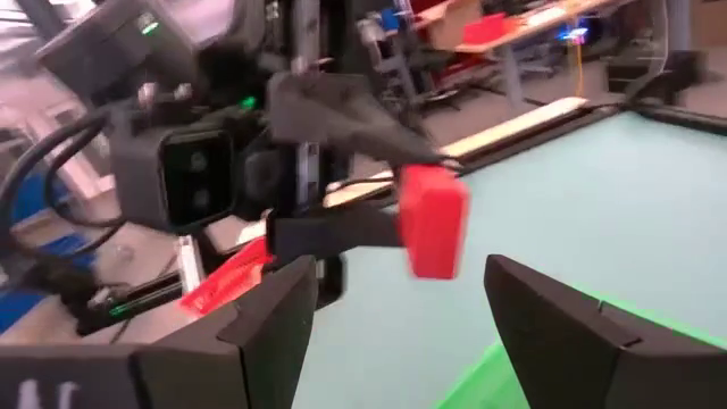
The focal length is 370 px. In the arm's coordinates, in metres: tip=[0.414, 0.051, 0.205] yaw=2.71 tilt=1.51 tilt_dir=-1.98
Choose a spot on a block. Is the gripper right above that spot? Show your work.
Block: at (432, 222)
Spot straight below the gripper: (402, 272)
Error right in the picture ≈ 0.014 m
Error up in the picture ≈ 0.002 m
Picture right, in the arm's axes = (cos(yaw), sin(yaw)) = (cos(2.71), sin(2.71)) = (-0.908, 0.418)
Picture up, in the arm's axes = (-sin(yaw), cos(yaw)) = (-0.418, -0.908)
Move = error right × picture right + error up × picture up = 0.014 × (-0.908, 0.418) + 0.002 × (-0.418, -0.908) = (-0.014, 0.004) m
New position = tip + move = (0.414, 0.051) + (-0.014, 0.004) = (0.400, 0.055) m
Distance to move = √((-0.014)² + 0.004²) = 0.015 m
Lined up (within 0.02 m)? 0.015 < 0.02, so yes
